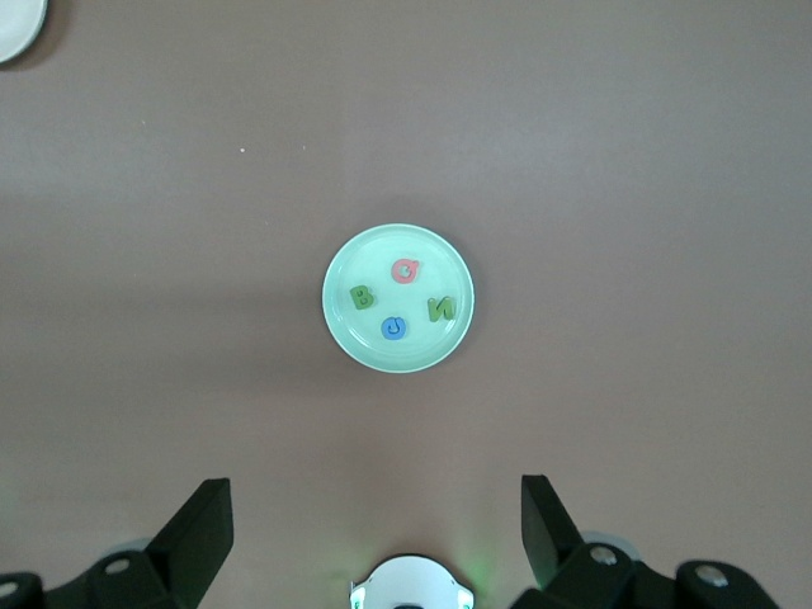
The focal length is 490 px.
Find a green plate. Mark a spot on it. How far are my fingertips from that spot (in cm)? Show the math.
Where the fingertips would meet: pixel (376, 485), depth ~ 16.4 cm
Green plate: pixel (399, 286), depth ~ 65.9 cm
Ahead = object depth - fingertip depth = 65.9 - 16.4 = 49.5 cm
Right of the fingertips ~ -0.2 cm
Down from the fingertips ~ -8.7 cm
Distance = sqrt(ahead**2 + right**2 + down**2) = sqrt(49.5**2 + (-0.2)**2 + (-8.7)**2) = 50.3 cm
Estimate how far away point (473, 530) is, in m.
0.733
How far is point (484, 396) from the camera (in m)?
0.690
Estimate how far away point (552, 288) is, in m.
0.656
